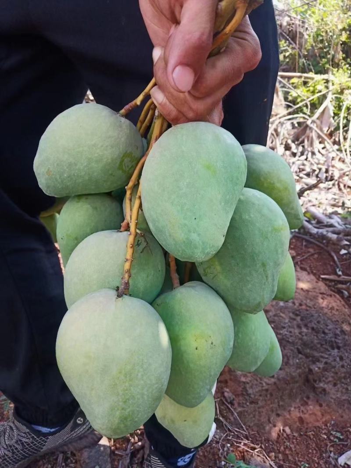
sensor-to-mango stem at (137, 208) distance (cm): 47.0
camera-to-green mango at (113, 361) distance (cm): 42.9
point-to-point distance the mango stem at (137, 208)–the green mango at (113, 361) (cm): 11.3
the spot at pixel (190, 23) distance to camera (cm): 42.5
direct distance the spot at pixel (162, 212)–the spot at pixel (190, 23) (cm): 12.8
camera range to the spot at pixel (162, 212) (cm): 44.2
depth of the spot at pixel (115, 376) (cm): 43.1
